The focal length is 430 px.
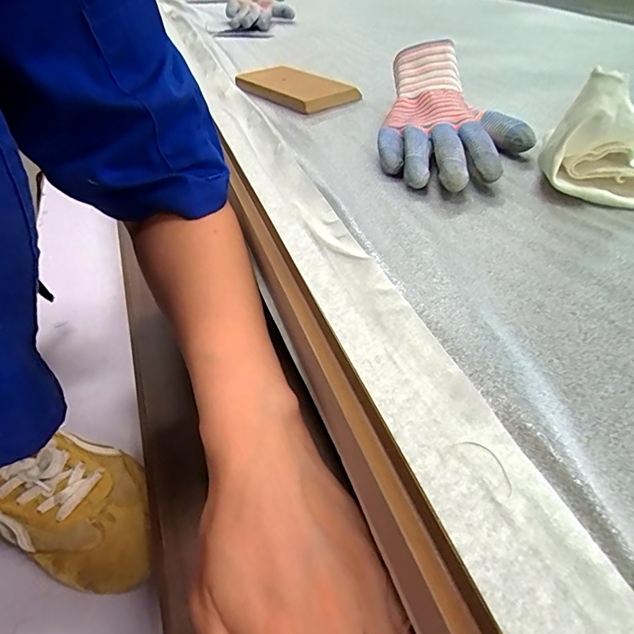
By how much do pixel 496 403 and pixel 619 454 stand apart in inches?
1.81

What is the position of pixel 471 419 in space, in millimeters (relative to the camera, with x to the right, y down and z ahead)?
(60, 40, 167)

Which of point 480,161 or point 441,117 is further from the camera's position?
point 441,117

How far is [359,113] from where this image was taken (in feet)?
1.448

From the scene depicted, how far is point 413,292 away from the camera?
217mm

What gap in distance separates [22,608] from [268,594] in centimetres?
30.2

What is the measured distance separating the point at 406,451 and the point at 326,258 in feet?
0.419

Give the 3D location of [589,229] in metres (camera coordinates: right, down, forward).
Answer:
(0.164, -0.053, 0.261)

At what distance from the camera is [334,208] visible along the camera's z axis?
0.280 metres

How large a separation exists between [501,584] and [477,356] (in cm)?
8.5

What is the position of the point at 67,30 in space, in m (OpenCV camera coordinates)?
(-0.120, -0.138, 0.209)

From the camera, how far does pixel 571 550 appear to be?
133mm

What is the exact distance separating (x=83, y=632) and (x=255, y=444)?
0.869 feet

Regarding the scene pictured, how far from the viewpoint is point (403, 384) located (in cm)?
18.5

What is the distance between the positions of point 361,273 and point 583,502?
14.0 centimetres

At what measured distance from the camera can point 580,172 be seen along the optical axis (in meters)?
0.314

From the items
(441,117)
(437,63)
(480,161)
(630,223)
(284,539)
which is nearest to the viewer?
(284,539)

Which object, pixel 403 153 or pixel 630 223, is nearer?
pixel 630 223

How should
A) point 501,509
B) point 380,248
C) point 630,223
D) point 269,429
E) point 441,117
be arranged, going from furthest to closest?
point 441,117 → point 630,223 → point 380,248 → point 269,429 → point 501,509

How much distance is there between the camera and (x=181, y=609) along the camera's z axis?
0.272 meters

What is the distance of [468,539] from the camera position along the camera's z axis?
14.0 centimetres

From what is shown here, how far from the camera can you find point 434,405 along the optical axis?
17.6 cm

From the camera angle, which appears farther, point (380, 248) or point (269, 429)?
point (380, 248)
